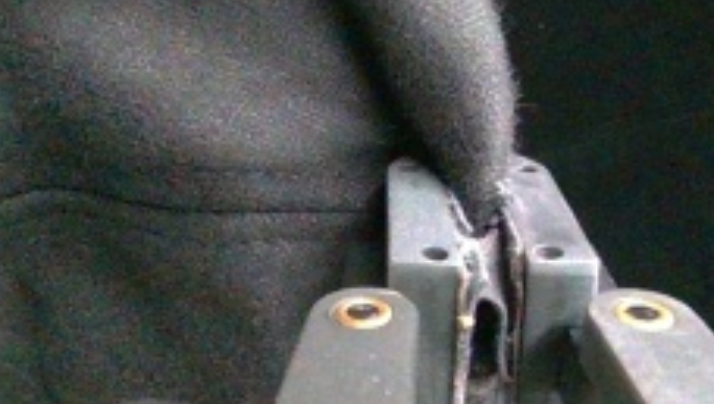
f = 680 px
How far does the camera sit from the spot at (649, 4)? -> 114.2cm
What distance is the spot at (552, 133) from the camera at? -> 129.7cm
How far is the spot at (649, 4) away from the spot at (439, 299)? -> 122.4cm
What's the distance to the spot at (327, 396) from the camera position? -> 6.3cm
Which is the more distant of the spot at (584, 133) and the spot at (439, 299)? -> The spot at (584, 133)
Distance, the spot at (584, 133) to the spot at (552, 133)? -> 6.3cm
